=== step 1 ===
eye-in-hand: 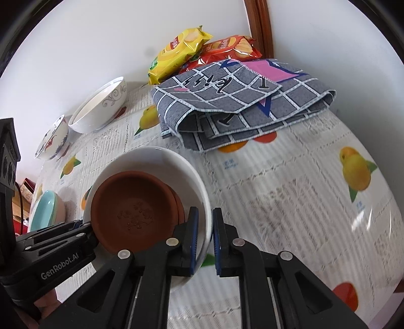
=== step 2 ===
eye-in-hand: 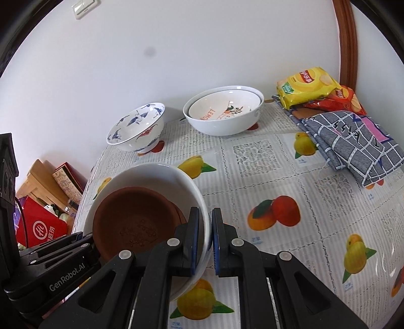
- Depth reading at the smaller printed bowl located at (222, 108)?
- 41.5 centimetres
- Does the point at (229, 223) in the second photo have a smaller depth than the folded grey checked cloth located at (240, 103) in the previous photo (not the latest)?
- no
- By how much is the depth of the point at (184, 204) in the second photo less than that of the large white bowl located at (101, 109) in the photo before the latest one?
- 13.7 centimetres
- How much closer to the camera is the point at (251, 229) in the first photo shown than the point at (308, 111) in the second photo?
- 19.8 centimetres
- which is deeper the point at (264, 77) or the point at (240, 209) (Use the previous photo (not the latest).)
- the point at (264, 77)
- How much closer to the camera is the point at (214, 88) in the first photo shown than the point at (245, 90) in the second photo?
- 15.1 centimetres
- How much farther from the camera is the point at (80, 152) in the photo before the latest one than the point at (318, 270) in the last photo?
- 15.0 centimetres
